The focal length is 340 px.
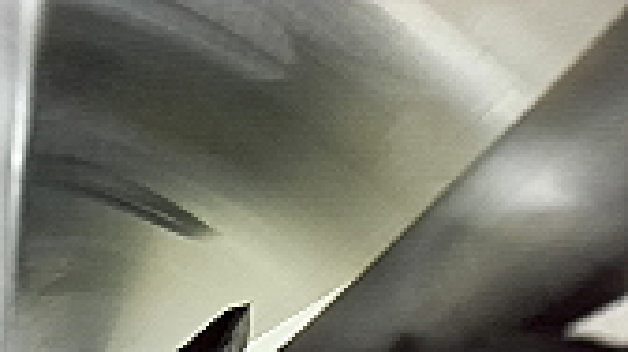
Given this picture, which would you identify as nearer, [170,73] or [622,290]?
[622,290]

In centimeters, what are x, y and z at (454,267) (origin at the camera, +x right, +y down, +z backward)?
(4.5, 2.9, -10.7)

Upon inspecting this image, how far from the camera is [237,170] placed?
16.7 cm

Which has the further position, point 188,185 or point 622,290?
point 188,185

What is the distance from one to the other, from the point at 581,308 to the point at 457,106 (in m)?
0.08

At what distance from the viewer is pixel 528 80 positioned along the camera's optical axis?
115 mm

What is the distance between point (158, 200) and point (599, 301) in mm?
188

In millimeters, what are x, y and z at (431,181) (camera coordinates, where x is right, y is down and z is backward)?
(57, 3, -161)

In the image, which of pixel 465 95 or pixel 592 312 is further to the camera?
pixel 465 95

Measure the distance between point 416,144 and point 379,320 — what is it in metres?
0.08

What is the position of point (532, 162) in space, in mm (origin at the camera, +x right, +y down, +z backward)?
(67, -4, -103)

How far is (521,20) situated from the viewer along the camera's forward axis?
0.11 metres

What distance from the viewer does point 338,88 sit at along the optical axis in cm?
13.1

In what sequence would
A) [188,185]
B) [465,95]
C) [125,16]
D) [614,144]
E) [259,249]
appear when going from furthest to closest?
1. [259,249]
2. [188,185]
3. [465,95]
4. [125,16]
5. [614,144]

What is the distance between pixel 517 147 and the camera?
0.368ft

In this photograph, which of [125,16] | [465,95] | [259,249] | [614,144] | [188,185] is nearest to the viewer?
[614,144]

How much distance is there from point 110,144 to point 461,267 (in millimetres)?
152

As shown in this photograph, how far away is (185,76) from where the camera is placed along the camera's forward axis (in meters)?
0.13

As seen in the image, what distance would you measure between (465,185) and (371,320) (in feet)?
0.20

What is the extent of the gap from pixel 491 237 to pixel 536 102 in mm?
49

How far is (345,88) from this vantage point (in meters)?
0.13

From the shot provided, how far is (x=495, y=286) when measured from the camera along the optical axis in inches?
3.71

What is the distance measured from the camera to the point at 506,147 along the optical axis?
0.12m
